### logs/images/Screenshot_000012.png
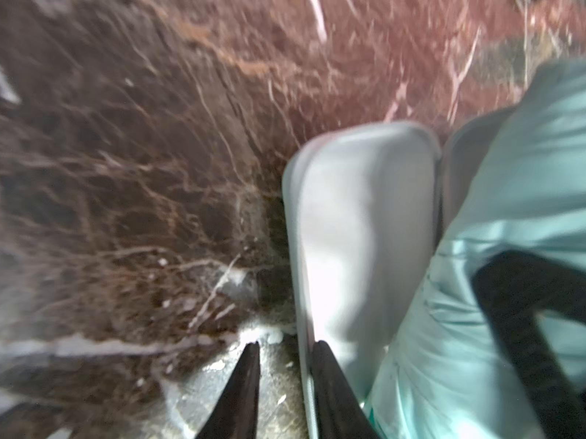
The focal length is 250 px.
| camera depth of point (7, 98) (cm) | 5.7 |
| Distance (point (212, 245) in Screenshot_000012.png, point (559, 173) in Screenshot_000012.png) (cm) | 10.8 |
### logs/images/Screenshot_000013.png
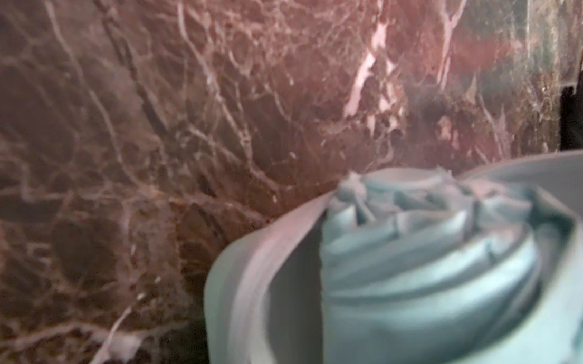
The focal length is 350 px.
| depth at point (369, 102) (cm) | 14.0 |
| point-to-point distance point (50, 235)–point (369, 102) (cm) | 11.3 |
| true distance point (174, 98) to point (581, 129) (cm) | 37.4 |
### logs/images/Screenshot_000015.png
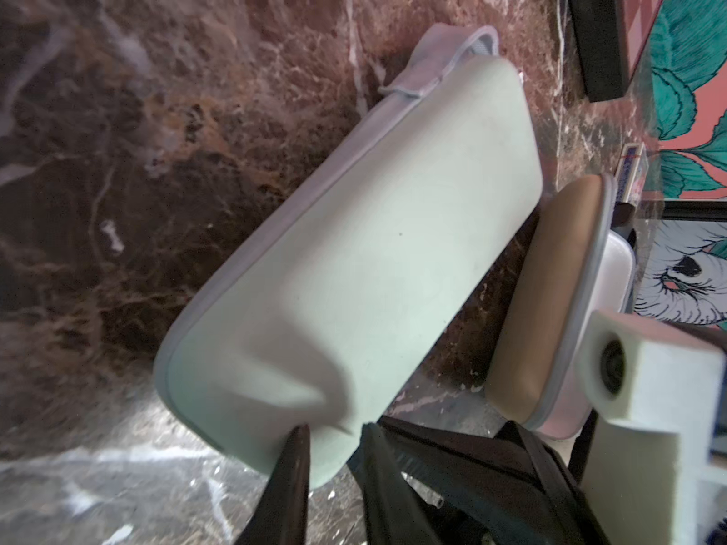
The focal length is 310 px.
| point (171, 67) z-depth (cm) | 8.0 |
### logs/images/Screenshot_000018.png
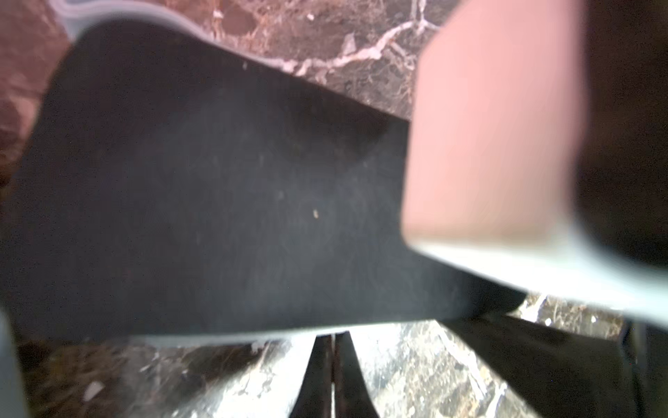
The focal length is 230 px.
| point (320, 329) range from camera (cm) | 8.4 |
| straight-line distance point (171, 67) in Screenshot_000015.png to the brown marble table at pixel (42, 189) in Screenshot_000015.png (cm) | 4.5 |
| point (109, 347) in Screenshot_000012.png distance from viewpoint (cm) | 7.6 |
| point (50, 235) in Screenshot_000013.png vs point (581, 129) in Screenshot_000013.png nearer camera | point (50, 235) in Screenshot_000013.png |
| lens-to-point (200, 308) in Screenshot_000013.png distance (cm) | 8.7 |
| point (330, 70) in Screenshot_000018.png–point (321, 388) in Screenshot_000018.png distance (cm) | 13.2 |
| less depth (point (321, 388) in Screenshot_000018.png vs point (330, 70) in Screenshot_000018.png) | point (321, 388) in Screenshot_000018.png |
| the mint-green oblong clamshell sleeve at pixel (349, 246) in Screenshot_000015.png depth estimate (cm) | 8.6 |
